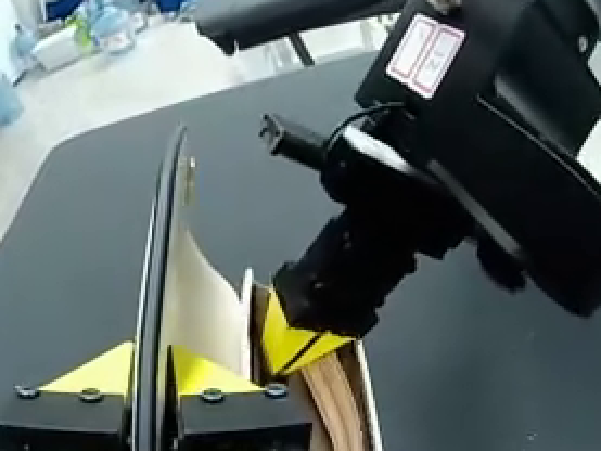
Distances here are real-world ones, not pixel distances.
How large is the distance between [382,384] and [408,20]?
0.805 ft

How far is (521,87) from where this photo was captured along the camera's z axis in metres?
0.12

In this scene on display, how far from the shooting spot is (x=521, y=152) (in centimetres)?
10.5

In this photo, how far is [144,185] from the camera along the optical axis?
1.767 feet

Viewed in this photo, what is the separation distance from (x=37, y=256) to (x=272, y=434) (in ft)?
1.64

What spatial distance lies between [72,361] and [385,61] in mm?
363

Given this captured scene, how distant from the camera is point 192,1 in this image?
11.775 ft

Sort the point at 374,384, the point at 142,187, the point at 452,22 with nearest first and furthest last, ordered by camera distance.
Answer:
the point at 452,22 < the point at 374,384 < the point at 142,187

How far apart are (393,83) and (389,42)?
19 millimetres

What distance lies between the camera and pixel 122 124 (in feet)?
2.19

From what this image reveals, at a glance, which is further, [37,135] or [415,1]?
[37,135]

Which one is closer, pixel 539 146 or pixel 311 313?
pixel 539 146

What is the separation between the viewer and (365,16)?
970mm

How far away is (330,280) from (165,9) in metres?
4.23

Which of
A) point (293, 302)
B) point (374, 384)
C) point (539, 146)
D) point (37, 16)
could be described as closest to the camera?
point (539, 146)

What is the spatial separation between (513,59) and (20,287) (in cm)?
51.3

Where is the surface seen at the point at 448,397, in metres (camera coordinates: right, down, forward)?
(0.110, 0.118, 0.295)

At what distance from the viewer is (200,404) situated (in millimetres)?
86

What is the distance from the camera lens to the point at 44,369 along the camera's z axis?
0.36m

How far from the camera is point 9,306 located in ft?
1.40

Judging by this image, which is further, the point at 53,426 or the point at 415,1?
the point at 415,1

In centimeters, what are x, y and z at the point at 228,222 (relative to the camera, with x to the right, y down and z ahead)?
(-7.2, -0.3, 46.2)

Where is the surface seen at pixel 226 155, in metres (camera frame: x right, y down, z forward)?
(-0.089, -0.086, 0.549)
